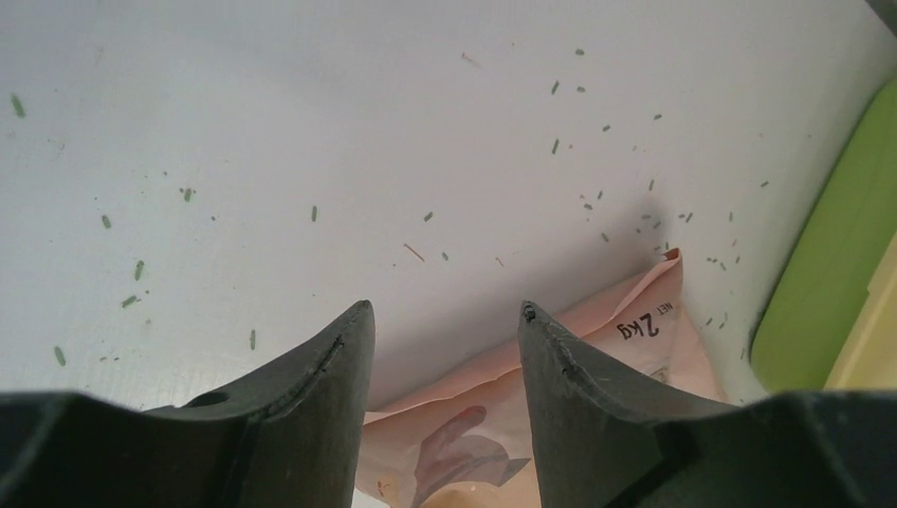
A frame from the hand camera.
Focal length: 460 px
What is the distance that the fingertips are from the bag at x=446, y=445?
Estimated at 13.6 centimetres.
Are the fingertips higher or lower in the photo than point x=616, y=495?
In the photo, the fingertips appear higher than point x=616, y=495.
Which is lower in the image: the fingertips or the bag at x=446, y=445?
In the image, the bag at x=446, y=445 appears lower than the fingertips.
